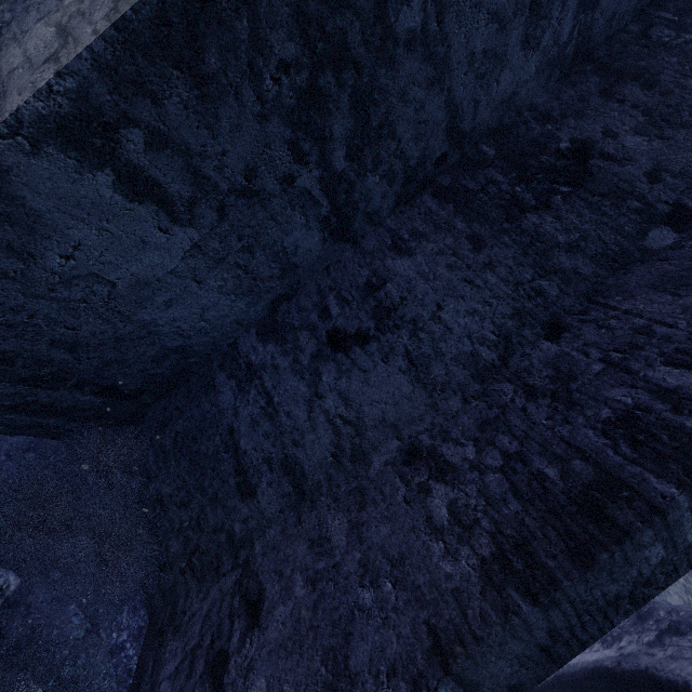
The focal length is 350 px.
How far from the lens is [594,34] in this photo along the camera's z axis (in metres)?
3.44

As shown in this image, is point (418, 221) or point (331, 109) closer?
point (331, 109)

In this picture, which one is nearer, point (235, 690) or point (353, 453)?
point (235, 690)

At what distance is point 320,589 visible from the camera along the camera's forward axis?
234 centimetres

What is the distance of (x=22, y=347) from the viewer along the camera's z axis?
2.57 meters

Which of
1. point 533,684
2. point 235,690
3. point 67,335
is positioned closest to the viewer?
point 533,684

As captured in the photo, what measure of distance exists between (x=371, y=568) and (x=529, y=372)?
181 centimetres

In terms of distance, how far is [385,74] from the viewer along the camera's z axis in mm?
2562

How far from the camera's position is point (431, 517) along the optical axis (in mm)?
2270

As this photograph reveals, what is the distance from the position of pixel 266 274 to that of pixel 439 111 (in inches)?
84.7

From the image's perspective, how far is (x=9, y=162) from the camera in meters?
1.80

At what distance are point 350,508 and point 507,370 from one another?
5.47 ft

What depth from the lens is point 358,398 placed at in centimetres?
321

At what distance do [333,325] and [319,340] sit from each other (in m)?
0.20

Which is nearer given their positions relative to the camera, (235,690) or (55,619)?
(235,690)

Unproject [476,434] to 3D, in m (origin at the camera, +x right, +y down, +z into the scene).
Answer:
(0.96, 0.65, 2.54)

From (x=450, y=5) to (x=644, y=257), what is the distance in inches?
95.1

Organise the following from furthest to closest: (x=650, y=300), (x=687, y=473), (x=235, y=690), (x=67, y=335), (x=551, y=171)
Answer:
(x=551, y=171)
(x=67, y=335)
(x=650, y=300)
(x=235, y=690)
(x=687, y=473)

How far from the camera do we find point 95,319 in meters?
2.74

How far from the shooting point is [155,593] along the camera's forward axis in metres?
3.21

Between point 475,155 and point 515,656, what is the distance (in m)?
4.12

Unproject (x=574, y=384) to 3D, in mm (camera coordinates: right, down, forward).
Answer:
(1567, 263, 2371)

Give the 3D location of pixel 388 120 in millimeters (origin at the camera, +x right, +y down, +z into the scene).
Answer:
(354, -1871, 2871)
